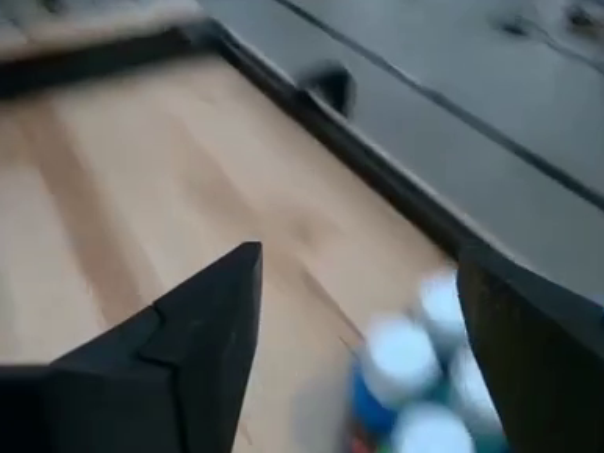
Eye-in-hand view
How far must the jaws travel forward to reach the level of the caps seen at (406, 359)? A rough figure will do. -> Approximately 6 cm
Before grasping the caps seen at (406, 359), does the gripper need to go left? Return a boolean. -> False
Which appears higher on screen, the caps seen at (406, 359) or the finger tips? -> The finger tips
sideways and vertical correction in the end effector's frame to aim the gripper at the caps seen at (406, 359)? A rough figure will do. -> Right: 2 cm / down: 7 cm
